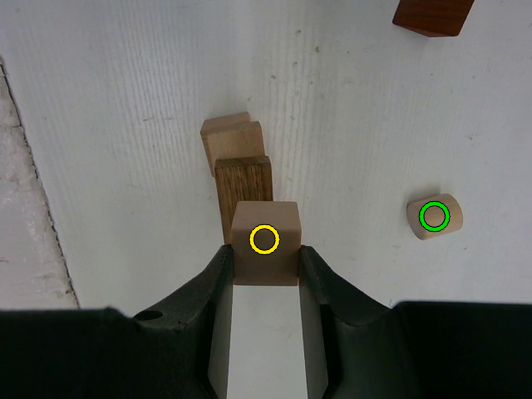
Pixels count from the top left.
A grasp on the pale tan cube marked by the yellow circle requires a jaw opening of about 3 cm.
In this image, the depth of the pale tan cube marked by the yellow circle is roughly 14 cm.
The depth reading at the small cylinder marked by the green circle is 24 cm.
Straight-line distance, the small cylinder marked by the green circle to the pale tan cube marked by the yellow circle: 16 cm.
